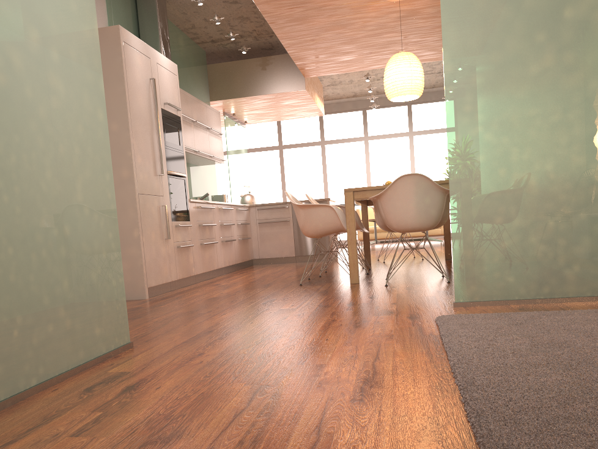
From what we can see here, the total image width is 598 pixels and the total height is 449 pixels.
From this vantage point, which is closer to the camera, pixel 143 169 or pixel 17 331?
pixel 17 331

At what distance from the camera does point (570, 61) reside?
2.94 metres

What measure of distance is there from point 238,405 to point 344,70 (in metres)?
7.34

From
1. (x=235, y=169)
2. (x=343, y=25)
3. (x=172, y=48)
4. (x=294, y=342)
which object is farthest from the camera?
(x=235, y=169)

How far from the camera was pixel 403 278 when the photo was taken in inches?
188

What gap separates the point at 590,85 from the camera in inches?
115

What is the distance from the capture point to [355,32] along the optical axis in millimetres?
6732

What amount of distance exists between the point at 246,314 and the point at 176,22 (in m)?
5.56

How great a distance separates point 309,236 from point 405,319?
219 centimetres

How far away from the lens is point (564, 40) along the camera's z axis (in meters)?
2.95

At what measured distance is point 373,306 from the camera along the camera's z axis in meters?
3.28

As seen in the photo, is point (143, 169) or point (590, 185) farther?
point (143, 169)

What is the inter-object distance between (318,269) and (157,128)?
247cm

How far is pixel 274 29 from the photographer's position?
6424 millimetres

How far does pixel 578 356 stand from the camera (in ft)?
5.85

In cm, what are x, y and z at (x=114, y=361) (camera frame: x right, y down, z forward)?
(-80, 59, 230)

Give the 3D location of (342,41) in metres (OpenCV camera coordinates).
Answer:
(0.54, -2.28, 7.02)

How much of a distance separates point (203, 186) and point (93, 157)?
5831mm

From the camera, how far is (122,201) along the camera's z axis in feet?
15.1

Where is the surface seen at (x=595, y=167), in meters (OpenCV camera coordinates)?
(1.58, -0.30, 2.92)

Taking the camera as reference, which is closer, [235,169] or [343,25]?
[343,25]

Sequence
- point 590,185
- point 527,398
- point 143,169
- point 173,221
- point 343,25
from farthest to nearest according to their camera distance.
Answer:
point 343,25, point 173,221, point 143,169, point 590,185, point 527,398

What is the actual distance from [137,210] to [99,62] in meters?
2.18
